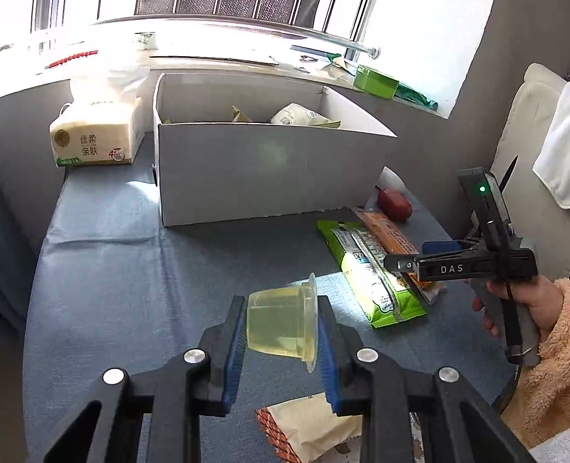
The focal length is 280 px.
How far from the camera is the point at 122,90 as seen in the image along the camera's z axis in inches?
12.47

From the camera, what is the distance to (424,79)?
700mm

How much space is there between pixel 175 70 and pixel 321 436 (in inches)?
20.08

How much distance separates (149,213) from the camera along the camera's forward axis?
11.35 inches

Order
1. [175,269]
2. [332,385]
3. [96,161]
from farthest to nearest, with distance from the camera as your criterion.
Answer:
1. [96,161]
2. [175,269]
3. [332,385]

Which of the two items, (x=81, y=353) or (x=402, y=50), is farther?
(x=402, y=50)

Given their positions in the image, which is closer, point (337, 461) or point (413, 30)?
point (337, 461)

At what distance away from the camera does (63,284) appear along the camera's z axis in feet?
0.64

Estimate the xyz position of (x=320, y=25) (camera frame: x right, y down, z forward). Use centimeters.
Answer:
(12.9, -72.4, 75.8)

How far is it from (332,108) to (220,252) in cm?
32.2

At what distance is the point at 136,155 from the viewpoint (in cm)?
36.6

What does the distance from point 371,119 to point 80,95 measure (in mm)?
440

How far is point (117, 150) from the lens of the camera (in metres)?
0.32

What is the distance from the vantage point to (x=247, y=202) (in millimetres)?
301

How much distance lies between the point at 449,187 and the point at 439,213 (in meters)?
0.14

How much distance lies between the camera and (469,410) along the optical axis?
48mm

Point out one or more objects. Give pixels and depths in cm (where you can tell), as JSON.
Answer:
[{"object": "open white box", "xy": [267, 167], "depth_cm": 27.7}, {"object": "green pack", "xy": [368, 277], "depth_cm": 27.4}, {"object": "cushioned chair", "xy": [524, 124]}, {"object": "tan snack packet", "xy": [308, 431], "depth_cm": 14.6}, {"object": "tissue pack", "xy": [95, 137], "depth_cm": 29.6}, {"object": "orange pack", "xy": [389, 231], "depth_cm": 32.9}]

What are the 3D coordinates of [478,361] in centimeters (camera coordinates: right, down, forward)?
(22.8, 15.2, 23.6)
